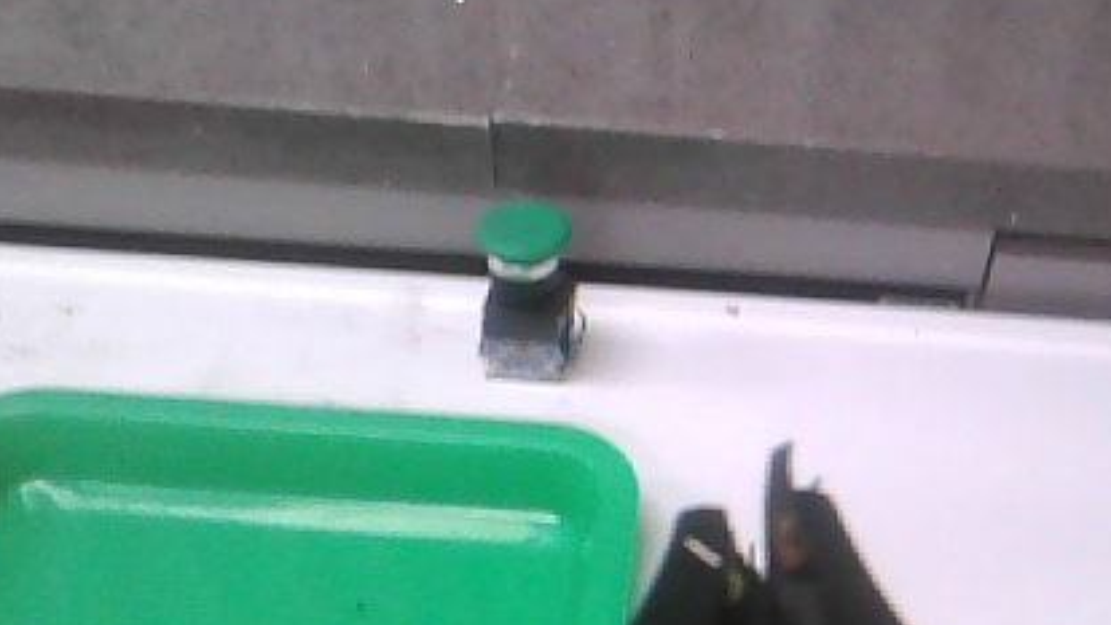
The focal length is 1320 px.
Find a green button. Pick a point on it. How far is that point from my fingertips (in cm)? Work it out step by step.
Where the fingertips would meet: pixel (769, 605), depth ≈ 11.7 cm
Green button: pixel (519, 232), depth ≈ 53.2 cm
Ahead = object depth − fingertip depth = 53.2 − 11.7 = 41.5 cm
Right of the fingertips ≈ -9.0 cm
Down from the fingertips ≈ -3.6 cm
Straight-line distance = √(ahead² + right² + down²) = √(41.5² + (-9.0)² + (-3.6)²) = 42.6 cm
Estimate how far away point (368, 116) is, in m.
0.558
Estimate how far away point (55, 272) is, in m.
0.603
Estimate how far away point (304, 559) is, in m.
0.483
